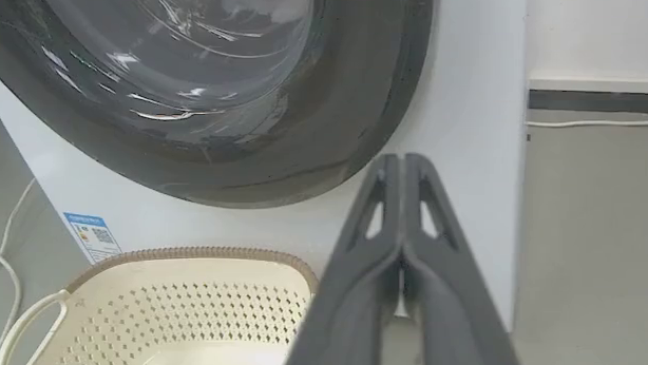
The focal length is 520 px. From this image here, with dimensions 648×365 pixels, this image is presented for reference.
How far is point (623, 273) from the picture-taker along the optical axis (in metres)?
0.685

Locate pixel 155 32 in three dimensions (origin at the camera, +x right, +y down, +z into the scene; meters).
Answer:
(-0.175, -0.159, 0.575)

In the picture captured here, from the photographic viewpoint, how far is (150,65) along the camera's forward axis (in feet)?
1.941

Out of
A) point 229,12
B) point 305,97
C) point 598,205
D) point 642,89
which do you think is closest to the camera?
point 305,97

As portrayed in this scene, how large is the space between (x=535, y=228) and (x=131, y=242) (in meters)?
0.603

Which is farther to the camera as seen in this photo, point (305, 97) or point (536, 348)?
point (536, 348)

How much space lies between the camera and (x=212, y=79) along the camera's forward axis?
57.2 centimetres

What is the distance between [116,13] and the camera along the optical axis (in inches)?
22.62

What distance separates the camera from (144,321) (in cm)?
71.4

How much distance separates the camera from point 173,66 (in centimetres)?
58.4

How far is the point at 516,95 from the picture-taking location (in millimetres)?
429

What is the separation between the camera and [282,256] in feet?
2.013

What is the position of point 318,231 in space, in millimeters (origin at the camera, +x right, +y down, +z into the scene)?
(-5, 58, 620)

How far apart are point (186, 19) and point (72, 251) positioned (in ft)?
1.858

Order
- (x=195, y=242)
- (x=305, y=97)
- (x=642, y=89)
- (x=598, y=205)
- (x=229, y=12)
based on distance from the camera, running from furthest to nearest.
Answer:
(x=642, y=89), (x=598, y=205), (x=195, y=242), (x=229, y=12), (x=305, y=97)

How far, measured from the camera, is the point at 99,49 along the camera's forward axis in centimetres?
58.7

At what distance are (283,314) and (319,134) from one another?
295 mm

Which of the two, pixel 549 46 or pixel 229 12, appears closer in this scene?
pixel 229 12

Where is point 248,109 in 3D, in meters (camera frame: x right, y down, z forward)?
(-0.070, -0.071, 0.509)

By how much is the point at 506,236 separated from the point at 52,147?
569mm

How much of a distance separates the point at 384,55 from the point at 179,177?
0.918 feet

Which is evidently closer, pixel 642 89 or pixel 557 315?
pixel 557 315

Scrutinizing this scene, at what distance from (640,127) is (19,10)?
0.975m
